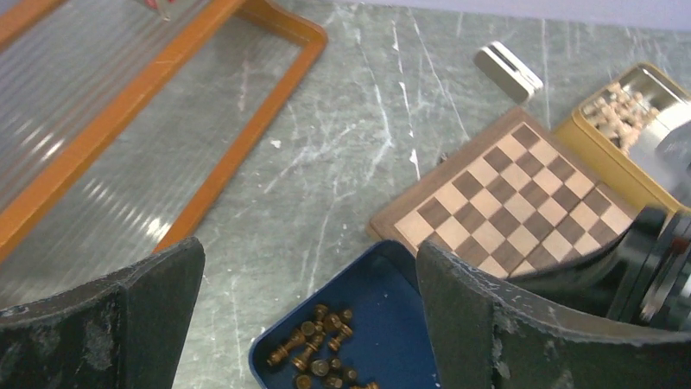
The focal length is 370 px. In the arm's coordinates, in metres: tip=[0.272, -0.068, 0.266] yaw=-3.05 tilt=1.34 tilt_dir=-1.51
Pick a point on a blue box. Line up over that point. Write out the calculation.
Blue box: at (374, 289)
Going straight down, the gripper lands at: (285, 319)
Error right in the image: about 0.097 m
Error up in the image: about 0.043 m
Image right, in the arm's axes = (cos(yaw), sin(yaw)) = (cos(-3.05), sin(-3.05)) = (-0.996, -0.091)
Image up, in the arm's axes = (-sin(yaw), cos(yaw)) = (0.091, -0.996)
Move = error right * image right + error up * image up = 0.097 * (-0.996, -0.091) + 0.043 * (0.091, -0.996) = (-0.093, -0.052) m
Target = tip + move = (0.272, -0.068) + (-0.093, -0.052) = (0.179, -0.120) m
Length of the move = sqrt((-0.093)^2 + (-0.052)^2) = 0.107 m
Lined up to begin with (within 0.02 m)? 0.107 >= 0.02, so no
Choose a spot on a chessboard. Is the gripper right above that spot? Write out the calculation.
Chessboard: at (509, 205)
Going straight down, the gripper lands at: (285, 319)
Error right in the image: about 0.260 m
Error up in the image: about 0.144 m
Image right, in the arm's axes = (cos(yaw), sin(yaw)) = (cos(-3.05), sin(-3.05)) = (-0.996, -0.091)
Image up, in the arm's axes = (-sin(yaw), cos(yaw)) = (0.091, -0.996)
Move = error right * image right + error up * image up = 0.260 * (-0.996, -0.091) + 0.144 * (0.091, -0.996) = (-0.246, -0.167) m
Target = tip + move = (0.272, -0.068) + (-0.246, -0.167) = (0.026, -0.235) m
Length of the move = sqrt((-0.246)^2 + (-0.167)^2) = 0.297 m
Lined up (within 0.02 m)? 0.297 >= 0.02, so no
